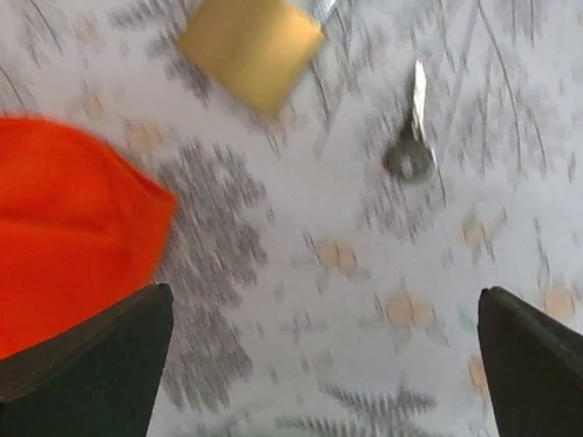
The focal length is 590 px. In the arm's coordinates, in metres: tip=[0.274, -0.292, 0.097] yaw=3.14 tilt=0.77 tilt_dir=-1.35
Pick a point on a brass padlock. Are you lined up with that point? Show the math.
Brass padlock: at (252, 39)
Spot straight below the gripper: (376, 238)
Gap right in the picture ≈ -0.043 m
Gap up in the picture ≈ 0.075 m
Picture right, in the arm's axes = (cos(yaw), sin(yaw)) = (cos(3.14), sin(3.14)) = (-1.000, 0.002)
Picture up, in the arm's axes = (-sin(yaw), cos(yaw)) = (-0.002, -1.000)
Move = gap right × picture right + gap up × picture up = -0.043 × (-1.000, 0.002) + 0.075 × (-0.002, -1.000) = (0.043, -0.075) m
New position = tip + move = (0.274, -0.292) + (0.043, -0.075) = (0.317, -0.367) m
Distance to move = √(0.043² + (-0.075)²) = 0.086 m
Lined up (within 0.02 m)? 0.086 ≥ 0.02, so no
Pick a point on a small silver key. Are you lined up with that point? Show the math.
Small silver key: at (410, 160)
Spot straight below the gripper: (376, 238)
Gap right in the picture ≈ 0.013 m
Gap up in the picture ≈ 0.031 m
Picture right, in the arm's axes = (cos(yaw), sin(yaw)) = (cos(3.14), sin(3.14)) = (-1.000, 0.002)
Picture up, in the arm's axes = (-sin(yaw), cos(yaw)) = (-0.002, -1.000)
Move = gap right × picture right + gap up × picture up = 0.013 × (-1.000, 0.002) + 0.031 × (-0.002, -1.000) = (-0.013, -0.031) m
New position = tip + move = (0.274, -0.292) + (-0.013, -0.031) = (0.261, -0.323) m
Distance to move = √((-0.013)² + (-0.031)²) = 0.034 m
Lined up (within 0.02 m)? 0.034 ≥ 0.02, so no
